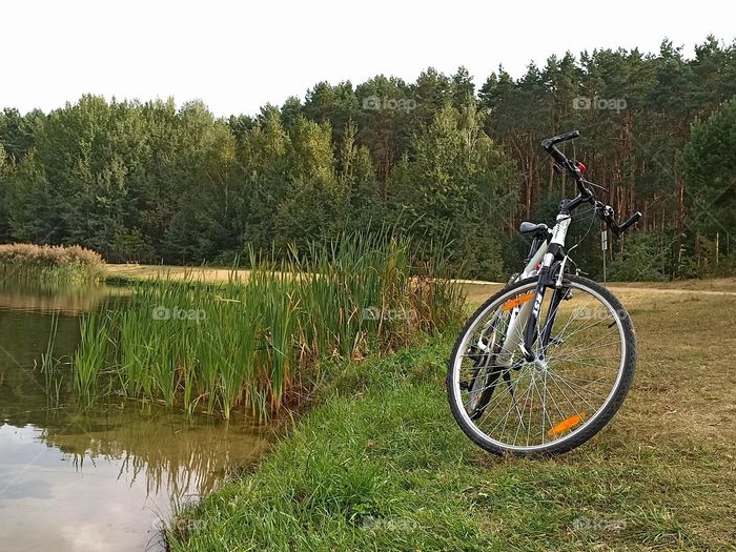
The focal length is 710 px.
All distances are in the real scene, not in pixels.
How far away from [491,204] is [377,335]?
25.3 meters

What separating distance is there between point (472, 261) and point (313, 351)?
2009cm

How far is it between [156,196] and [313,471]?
45309 millimetres

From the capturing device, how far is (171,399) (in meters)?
7.17

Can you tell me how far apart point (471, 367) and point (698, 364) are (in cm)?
272

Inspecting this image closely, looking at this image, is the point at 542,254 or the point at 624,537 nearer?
the point at 624,537

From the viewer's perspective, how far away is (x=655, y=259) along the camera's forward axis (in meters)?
24.8

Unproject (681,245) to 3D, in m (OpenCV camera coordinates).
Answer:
(12.60, -1.23, 28.59)

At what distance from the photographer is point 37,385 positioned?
8.42 m

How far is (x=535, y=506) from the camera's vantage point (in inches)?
108

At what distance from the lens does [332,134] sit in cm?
4553

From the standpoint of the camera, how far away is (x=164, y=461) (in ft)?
18.6

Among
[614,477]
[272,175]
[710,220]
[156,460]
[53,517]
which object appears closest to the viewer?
[614,477]

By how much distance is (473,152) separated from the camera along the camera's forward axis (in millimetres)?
33461

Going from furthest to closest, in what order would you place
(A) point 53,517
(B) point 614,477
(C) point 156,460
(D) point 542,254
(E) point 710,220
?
(E) point 710,220
(C) point 156,460
(A) point 53,517
(D) point 542,254
(B) point 614,477

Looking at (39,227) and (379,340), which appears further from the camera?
(39,227)

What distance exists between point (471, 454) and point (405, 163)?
3084cm

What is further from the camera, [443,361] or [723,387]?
[443,361]

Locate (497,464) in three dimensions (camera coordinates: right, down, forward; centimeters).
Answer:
(60, 87, 329)

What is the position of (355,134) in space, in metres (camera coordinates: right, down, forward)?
(-0.73, -8.61, 43.22)

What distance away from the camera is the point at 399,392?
5332 mm

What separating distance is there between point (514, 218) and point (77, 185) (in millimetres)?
29115

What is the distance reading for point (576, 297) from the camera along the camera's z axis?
3.94 m
